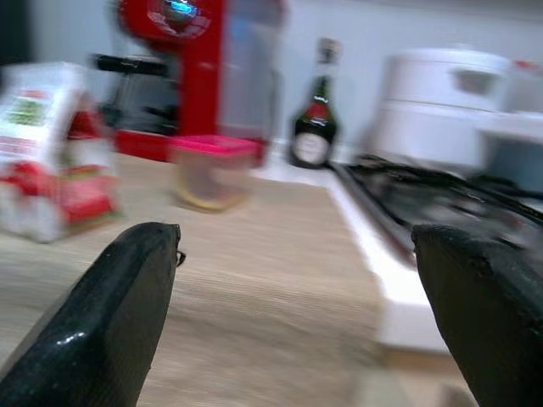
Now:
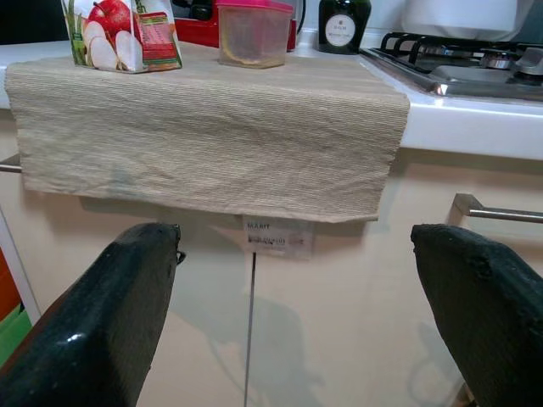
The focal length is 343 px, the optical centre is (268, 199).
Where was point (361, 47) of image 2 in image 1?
[331, 161]
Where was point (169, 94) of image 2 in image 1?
hidden
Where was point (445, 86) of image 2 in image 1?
hidden
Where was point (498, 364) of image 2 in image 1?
on the gripper
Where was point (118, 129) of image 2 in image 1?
[19, 310]
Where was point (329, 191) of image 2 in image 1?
[288, 393]
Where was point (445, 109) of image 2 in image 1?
hidden
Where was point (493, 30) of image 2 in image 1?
[459, 164]
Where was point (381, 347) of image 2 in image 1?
out of view
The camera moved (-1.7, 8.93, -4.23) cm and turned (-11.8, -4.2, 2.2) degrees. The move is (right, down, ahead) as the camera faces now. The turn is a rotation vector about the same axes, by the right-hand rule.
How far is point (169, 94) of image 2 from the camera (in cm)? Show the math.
Same point in image 1: hidden, so can't triangulate
Depth ≈ 27.5 cm
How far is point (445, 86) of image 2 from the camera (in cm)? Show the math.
Same point in image 1: hidden, so can't triangulate
Depth ≈ 30.7 cm
